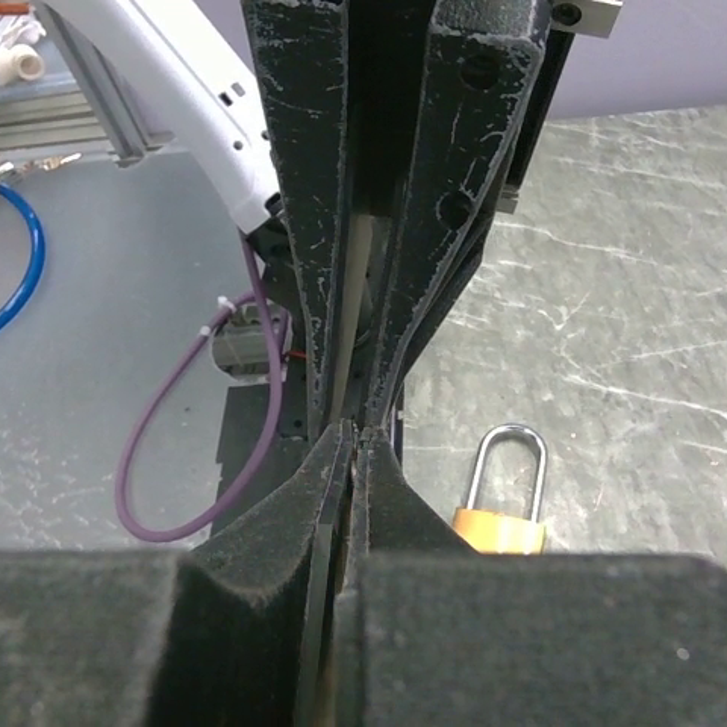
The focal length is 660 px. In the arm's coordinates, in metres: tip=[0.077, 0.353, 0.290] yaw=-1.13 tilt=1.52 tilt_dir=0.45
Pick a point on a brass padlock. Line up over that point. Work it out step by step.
Brass padlock: at (497, 533)
Going straight down, the gripper lands at: (442, 691)
Error right in the picture ~ 0.039 m
Error up in the picture ~ 0.083 m
Picture right, in the arm's axes = (cos(yaw), sin(yaw)) = (cos(-1.13), sin(-1.13)) = (0.427, -0.904)
Picture up, in the arm's axes = (-sin(yaw), cos(yaw)) = (0.904, 0.427)
Move = error right * picture right + error up * picture up = 0.039 * (0.427, -0.904) + 0.083 * (0.904, 0.427) = (0.092, 0.000) m
Goal = tip + move = (0.077, 0.353) + (0.092, 0.000) = (0.169, 0.353) m
Length of the move = sqrt(0.092**2 + 0.000**2) = 0.092 m
Lined up already (within 0.02 m)? 0.092 >= 0.02, so no
